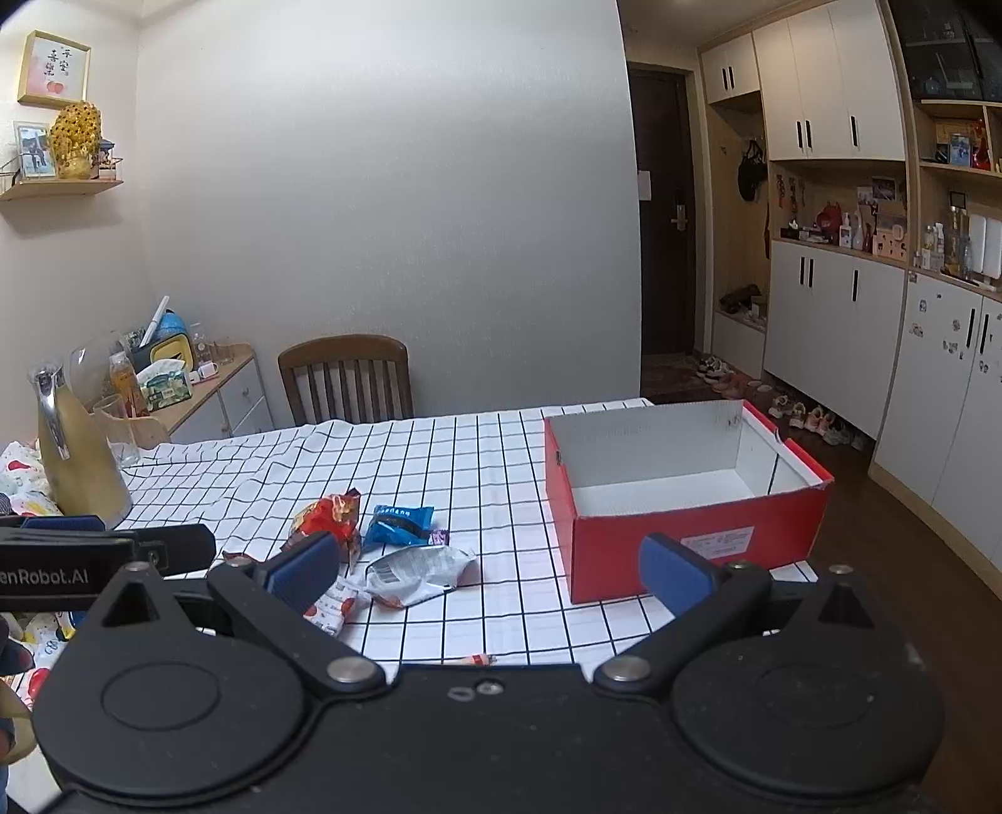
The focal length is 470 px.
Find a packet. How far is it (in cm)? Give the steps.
Position in the image: (412, 575)
Endpoints: (410, 546), (429, 598)
Size in the image = √((429 − 410)² + (598 − 546)²) = 55 px
Physical size ≈ 5.5 cm
Depth = focal length × physical size ÷ size in the image = 470 × 5.5 ÷ 55 = 47.0 cm
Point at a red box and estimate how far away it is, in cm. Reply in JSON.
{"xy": [707, 476], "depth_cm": 57.6}
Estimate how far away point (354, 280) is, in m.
1.294
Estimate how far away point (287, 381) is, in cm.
135.8
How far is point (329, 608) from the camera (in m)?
0.388
